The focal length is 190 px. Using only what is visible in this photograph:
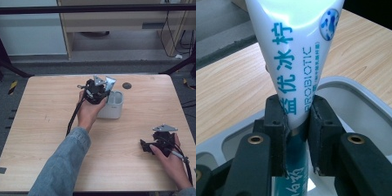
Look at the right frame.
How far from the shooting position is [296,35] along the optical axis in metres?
0.073

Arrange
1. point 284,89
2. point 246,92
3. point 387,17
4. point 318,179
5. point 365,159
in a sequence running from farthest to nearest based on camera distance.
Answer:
point 387,17 → point 246,92 → point 318,179 → point 284,89 → point 365,159

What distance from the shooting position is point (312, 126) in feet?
0.294

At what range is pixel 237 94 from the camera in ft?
0.942

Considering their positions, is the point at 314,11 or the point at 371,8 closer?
the point at 314,11

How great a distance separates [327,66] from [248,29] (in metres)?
1.348

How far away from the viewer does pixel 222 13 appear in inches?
65.69

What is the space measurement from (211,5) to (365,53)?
1873 millimetres

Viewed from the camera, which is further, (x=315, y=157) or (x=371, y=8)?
(x=371, y=8)

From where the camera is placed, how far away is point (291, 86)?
0.083 m

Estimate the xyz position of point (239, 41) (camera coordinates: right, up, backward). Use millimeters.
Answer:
(-417, 429, -1399)

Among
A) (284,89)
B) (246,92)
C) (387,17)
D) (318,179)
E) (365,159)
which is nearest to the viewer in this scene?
(365,159)

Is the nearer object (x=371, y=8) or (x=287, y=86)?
(x=287, y=86)

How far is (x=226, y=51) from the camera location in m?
1.346

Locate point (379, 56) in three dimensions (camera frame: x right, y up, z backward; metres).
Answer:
(0.152, 0.075, -0.356)

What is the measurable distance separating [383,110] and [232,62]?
27.3cm

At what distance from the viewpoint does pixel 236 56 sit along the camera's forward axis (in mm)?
346

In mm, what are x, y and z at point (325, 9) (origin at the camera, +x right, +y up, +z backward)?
(11, 33, -71)

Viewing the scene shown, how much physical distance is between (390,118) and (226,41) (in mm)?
1458

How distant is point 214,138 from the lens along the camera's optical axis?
0.117m

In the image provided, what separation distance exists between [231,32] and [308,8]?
1573 millimetres

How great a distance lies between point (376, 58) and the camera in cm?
35.1

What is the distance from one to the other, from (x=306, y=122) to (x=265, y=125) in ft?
0.080
